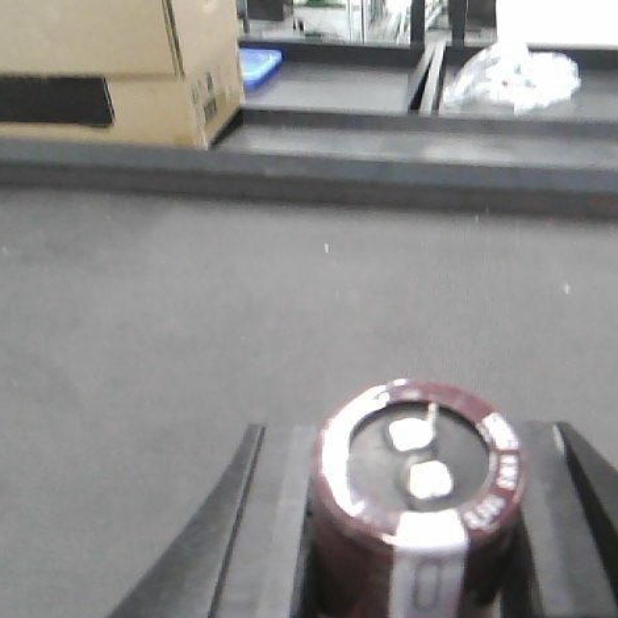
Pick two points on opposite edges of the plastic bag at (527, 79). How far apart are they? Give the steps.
Real size ≈ 28.5 cm
Edge pixels: (458, 73), (579, 84)
Size in the image = sqrt((579 - 458)^2 + (84 - 73)^2) = 121 px
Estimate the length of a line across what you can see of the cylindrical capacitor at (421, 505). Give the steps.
Real size ≈ 2.8 cm
Edge pixels: (312, 505), (518, 505)
Size in the image = 518 - 312 = 206 px
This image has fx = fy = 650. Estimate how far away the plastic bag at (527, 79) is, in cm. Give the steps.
Distance from the camera = focal length * real size / size in the image = 650 * 28.5 / 121 = 153.1 cm
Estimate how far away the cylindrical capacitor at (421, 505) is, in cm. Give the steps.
Distance from the camera = focal length * real size / size in the image = 650 * 2.8 / 206 = 8.8 cm
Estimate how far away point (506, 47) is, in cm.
155.9
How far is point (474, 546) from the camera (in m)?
0.085
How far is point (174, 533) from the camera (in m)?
0.495
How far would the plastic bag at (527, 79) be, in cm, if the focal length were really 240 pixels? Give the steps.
Distance from the camera = focal length * real size / size in the image = 240 * 28.5 / 121 = 56.5 cm
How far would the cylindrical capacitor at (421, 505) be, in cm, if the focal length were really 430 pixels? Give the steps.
Distance from the camera = focal length * real size / size in the image = 430 * 2.8 / 206 = 5.8 cm
